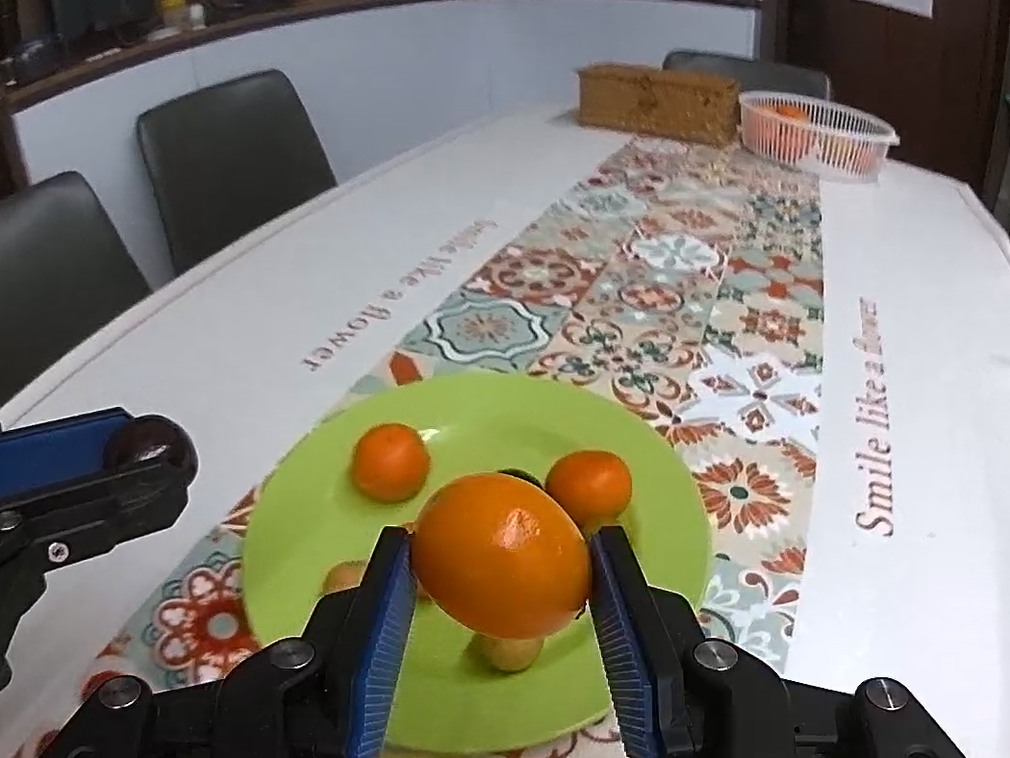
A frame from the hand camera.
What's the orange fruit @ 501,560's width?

4cm

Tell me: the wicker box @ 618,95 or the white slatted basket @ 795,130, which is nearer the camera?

The closer one is the white slatted basket.

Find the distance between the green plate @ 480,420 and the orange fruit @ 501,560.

I'd say 22cm.

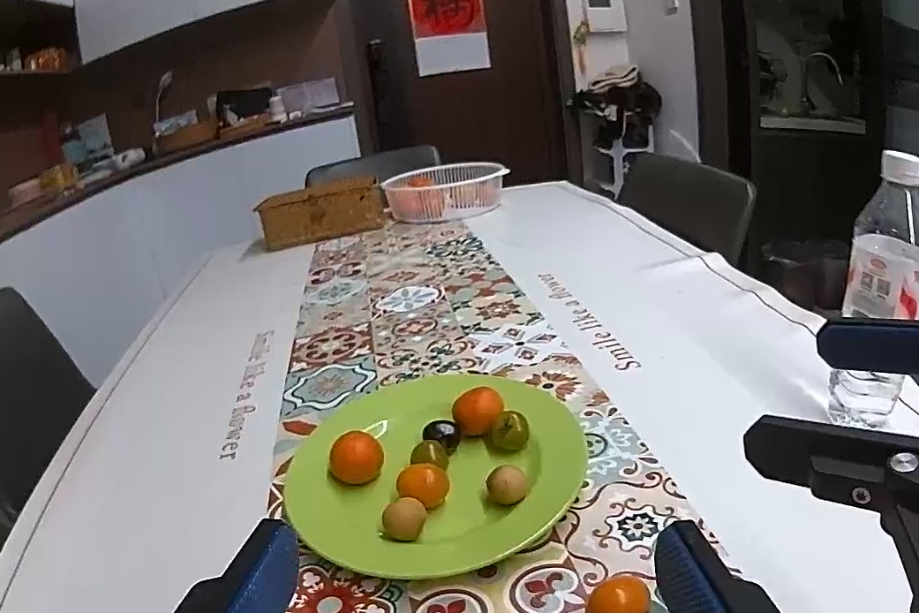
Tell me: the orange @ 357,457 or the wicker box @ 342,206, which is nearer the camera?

The closer one is the orange.

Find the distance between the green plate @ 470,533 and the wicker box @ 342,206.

I'd say 86cm.

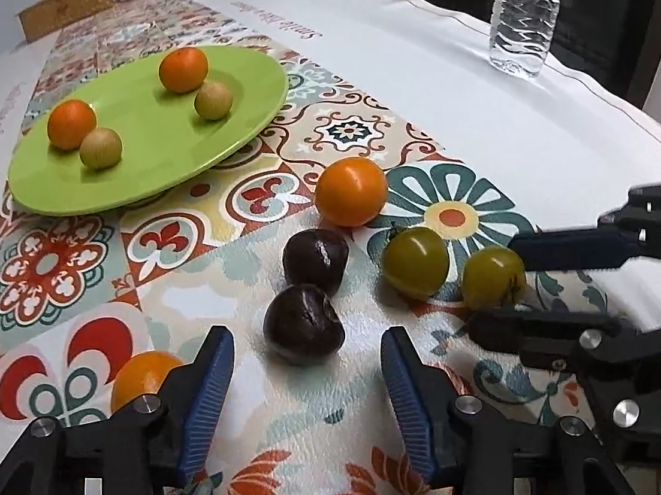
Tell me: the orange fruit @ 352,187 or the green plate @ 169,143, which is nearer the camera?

The closer one is the orange fruit.

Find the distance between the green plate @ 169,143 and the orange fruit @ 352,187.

I'd say 13cm.

